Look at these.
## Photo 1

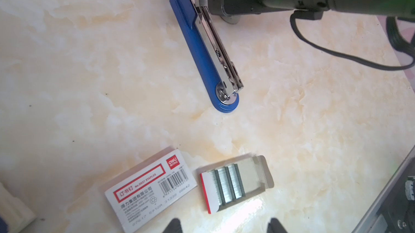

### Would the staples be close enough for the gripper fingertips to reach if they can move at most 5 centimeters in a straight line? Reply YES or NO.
NO

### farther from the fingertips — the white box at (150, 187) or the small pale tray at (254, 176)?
The small pale tray

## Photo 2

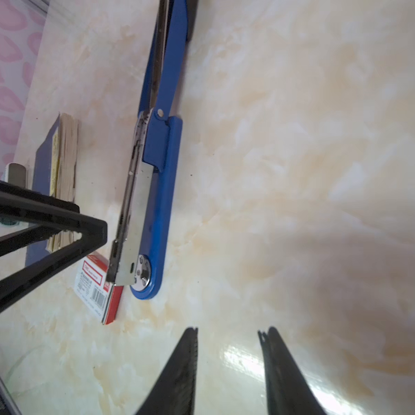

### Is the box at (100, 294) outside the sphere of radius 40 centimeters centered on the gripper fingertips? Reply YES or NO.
NO

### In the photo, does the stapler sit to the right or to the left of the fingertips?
Left

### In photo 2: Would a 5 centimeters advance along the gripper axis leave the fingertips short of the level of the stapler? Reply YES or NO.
YES

